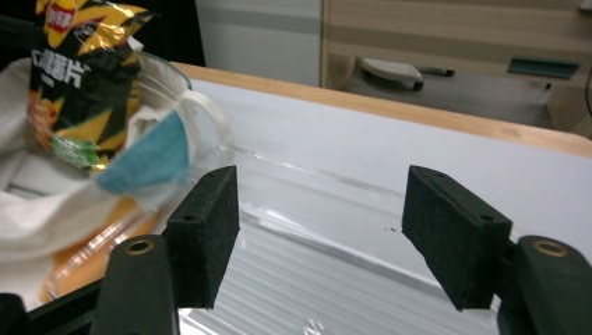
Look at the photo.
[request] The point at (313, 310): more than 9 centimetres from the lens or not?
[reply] Yes
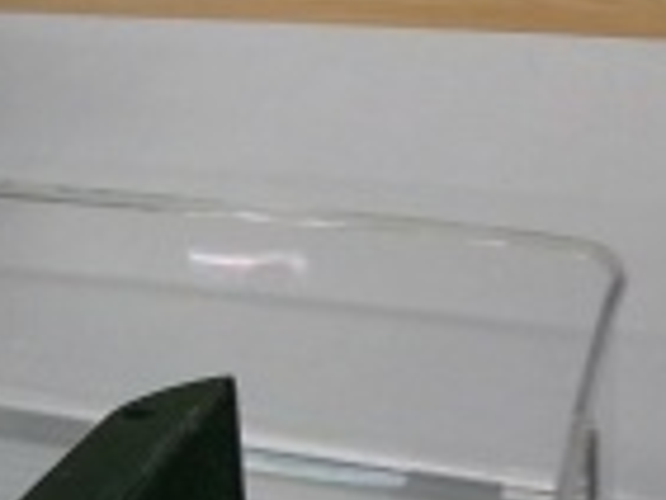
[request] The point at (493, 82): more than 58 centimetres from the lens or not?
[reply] No
